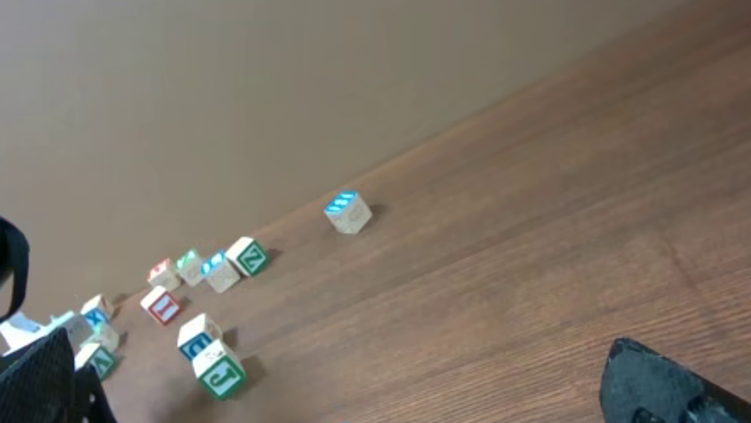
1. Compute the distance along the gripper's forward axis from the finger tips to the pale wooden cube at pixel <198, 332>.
31.2 centimetres
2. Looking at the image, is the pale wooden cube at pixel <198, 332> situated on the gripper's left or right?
left
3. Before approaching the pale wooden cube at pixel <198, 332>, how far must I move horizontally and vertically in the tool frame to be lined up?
12.8 centimetres to the left; 27.3 centimetres down
